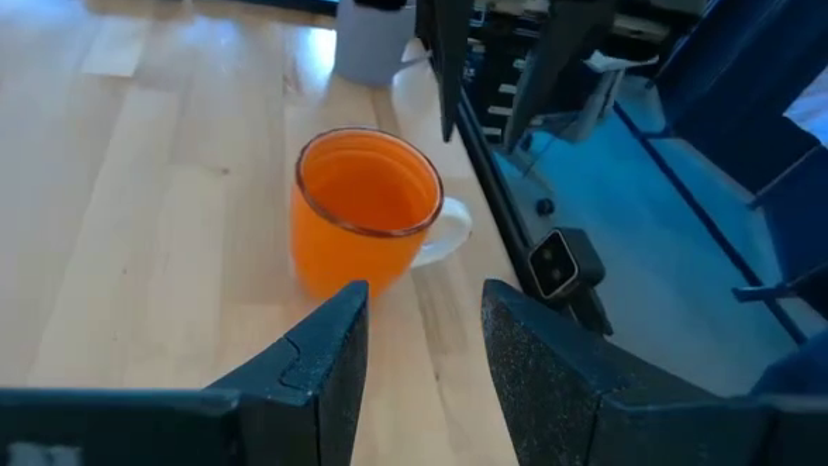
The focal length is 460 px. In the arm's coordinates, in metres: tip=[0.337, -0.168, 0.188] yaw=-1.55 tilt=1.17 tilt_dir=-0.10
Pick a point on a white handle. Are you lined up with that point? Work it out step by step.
White handle: at (438, 248)
Going straight down, the gripper lands: below the image
Gap right in the image ≈ 0.061 m
Gap up in the image ≈ 0.136 m
Image right, in the arm's axes = (cos(yaw), sin(yaw)) = (cos(-1.55), sin(-1.55)) = (0.021, -1.000)
Image up, in the arm's axes = (-sin(yaw), cos(yaw)) = (1.000, 0.021)
Move = gap right × image right + gap up × image up = 0.061 × (0.021, -1.000) + 0.136 × (1.000, 0.021) = (0.137, -0.058) m
New position = tip + move = (0.337, -0.168) + (0.137, -0.058) = (0.474, -0.226) m
Length of the move = √(0.137² + (-0.058)²) = 0.149 m
Lined up (within 0.02 m)? 0.149 ≥ 0.02, so no
